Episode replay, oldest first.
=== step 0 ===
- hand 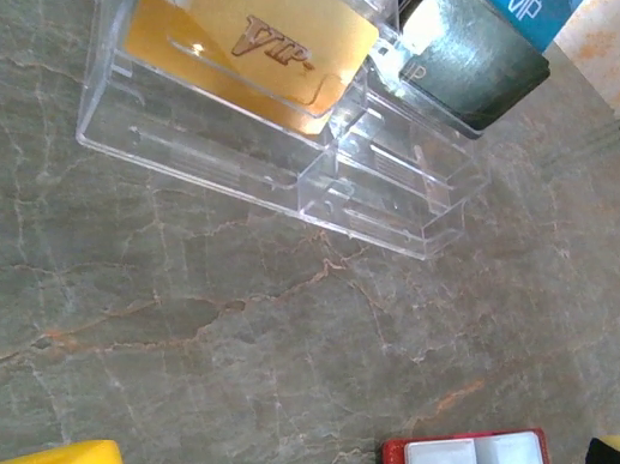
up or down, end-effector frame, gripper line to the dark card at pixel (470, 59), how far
7.3cm up
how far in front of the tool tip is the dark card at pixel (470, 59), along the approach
18.4cm
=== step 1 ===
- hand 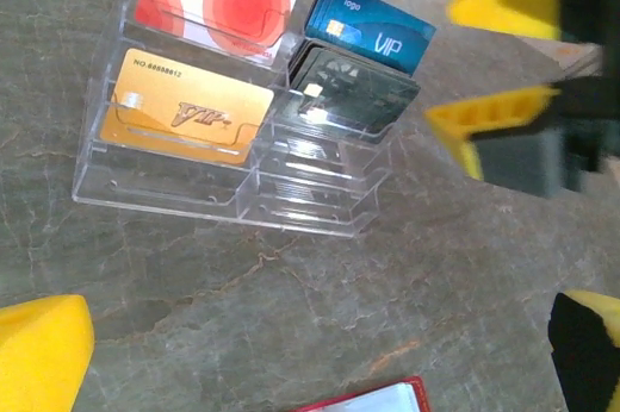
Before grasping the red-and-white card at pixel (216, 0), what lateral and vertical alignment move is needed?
5.7cm to the left and 3.0cm up
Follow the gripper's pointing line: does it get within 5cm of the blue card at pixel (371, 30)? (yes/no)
yes
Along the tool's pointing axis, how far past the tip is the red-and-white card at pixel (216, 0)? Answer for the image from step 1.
20.1cm
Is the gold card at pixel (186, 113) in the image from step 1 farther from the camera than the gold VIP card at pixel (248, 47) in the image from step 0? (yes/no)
yes
